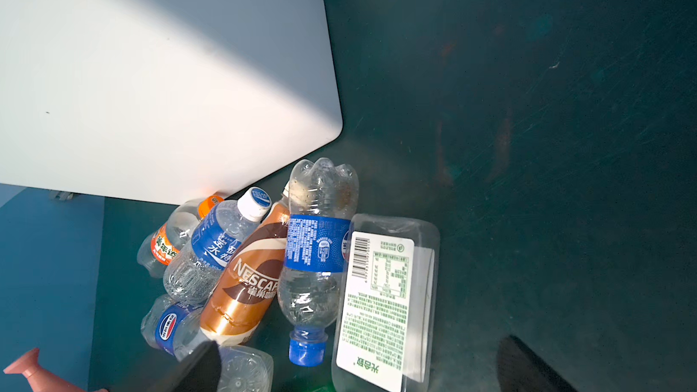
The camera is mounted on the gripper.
In image coordinates, the gripper lies on the following side of the white cap at <254, 202>: right.
The translation of the blue-capped bottle at <323, 190> that puts it where the white cap at <254, 202> is, in camera coordinates, is 7.8 centimetres left, 1.2 centimetres down and 6.5 centimetres forward.
